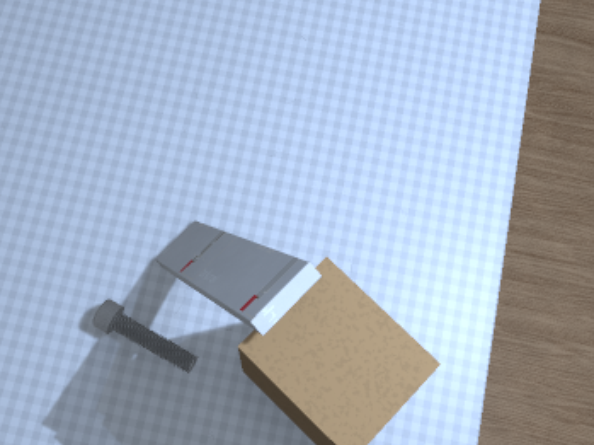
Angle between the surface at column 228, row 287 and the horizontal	60°
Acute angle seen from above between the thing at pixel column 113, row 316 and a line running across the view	28°
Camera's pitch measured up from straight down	16°
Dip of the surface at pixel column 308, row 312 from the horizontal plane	0°
